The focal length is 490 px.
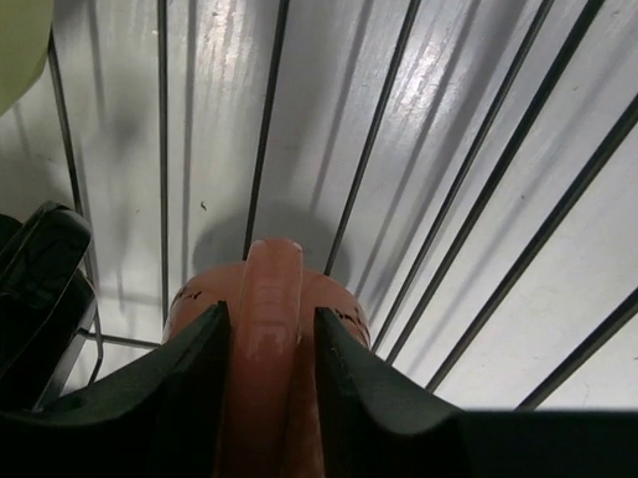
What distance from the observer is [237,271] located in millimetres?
166

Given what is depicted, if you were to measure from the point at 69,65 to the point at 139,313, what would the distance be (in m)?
0.127

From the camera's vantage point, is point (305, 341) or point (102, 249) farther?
point (102, 249)

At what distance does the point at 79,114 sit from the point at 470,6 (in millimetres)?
129

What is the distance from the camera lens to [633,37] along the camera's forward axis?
147 millimetres

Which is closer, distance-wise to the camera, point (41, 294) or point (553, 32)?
point (41, 294)

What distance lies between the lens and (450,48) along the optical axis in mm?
149

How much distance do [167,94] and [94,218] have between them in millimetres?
69

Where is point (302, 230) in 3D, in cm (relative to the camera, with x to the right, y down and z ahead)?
(-0.7, -0.3, 19.9)

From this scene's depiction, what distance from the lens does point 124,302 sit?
23.3cm

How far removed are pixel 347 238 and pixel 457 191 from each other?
0.153 feet

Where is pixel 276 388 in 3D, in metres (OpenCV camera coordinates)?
(-0.011, 0.038, 0.123)

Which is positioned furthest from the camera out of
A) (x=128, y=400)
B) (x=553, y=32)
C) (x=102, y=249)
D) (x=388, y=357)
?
(x=388, y=357)

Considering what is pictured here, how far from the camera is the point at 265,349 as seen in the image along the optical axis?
12.4cm

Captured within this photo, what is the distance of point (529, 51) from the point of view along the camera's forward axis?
150 mm

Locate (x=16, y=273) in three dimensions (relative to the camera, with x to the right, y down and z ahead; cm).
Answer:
(-8.0, 0.9, 12.2)

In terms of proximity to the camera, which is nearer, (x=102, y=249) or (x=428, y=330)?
(x=102, y=249)

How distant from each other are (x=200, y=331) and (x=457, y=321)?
15.5cm

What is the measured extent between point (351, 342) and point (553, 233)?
12.5cm

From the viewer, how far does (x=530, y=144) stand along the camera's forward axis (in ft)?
0.562

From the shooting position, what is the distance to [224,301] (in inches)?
5.76

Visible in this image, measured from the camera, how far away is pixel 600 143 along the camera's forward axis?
0.560 ft

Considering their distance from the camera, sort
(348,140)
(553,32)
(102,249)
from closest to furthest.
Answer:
(553,32) < (348,140) < (102,249)
